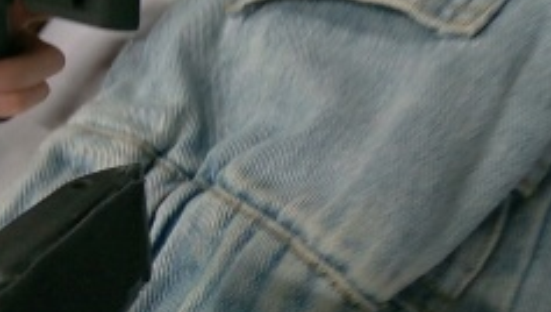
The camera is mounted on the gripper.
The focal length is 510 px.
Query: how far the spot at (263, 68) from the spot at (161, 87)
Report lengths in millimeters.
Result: 36
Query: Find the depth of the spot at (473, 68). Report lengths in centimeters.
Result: 11.6
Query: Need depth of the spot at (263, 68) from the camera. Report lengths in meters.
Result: 0.154
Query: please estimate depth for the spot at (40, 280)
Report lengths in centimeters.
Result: 6.5
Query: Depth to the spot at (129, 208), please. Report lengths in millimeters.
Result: 85
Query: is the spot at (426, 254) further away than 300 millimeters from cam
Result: no
